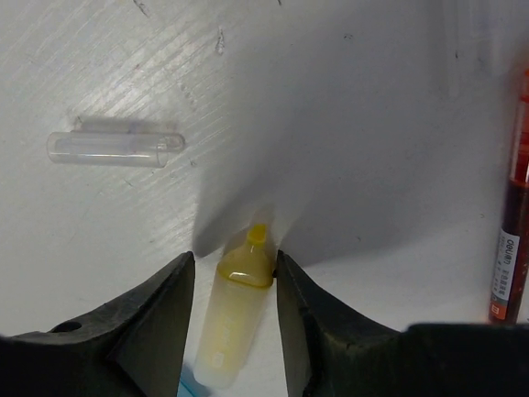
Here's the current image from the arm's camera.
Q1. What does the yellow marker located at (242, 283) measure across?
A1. roughly 0.9in

